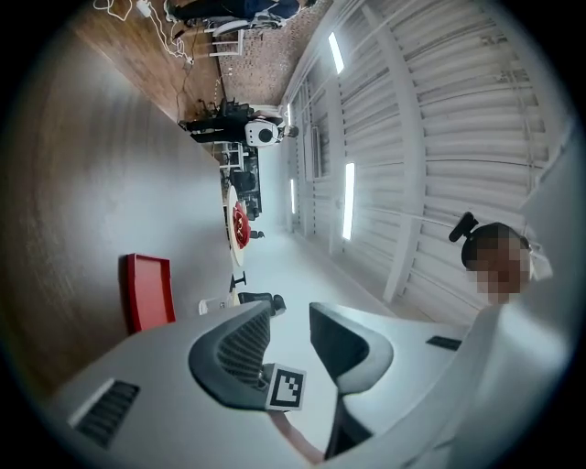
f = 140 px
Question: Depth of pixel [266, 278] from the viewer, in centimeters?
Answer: 302.2 cm

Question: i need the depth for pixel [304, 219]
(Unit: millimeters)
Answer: 5211 mm

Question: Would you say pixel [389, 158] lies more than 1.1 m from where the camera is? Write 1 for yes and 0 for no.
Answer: 1

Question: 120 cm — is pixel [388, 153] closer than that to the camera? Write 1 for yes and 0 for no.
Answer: 0

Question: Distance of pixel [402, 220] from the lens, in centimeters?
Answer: 157.1 cm

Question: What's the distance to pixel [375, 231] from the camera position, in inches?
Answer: 95.9 in

